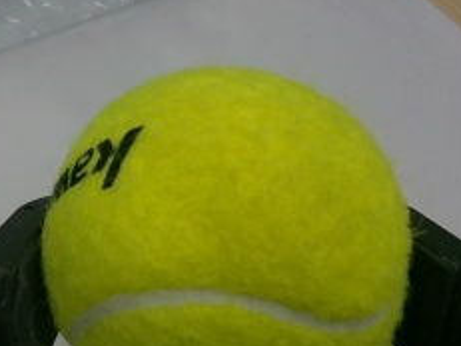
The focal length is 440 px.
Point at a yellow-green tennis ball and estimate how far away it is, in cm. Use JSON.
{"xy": [226, 231], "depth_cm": 5.6}
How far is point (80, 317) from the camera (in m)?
0.07
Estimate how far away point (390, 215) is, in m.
0.06
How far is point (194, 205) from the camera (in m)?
0.06
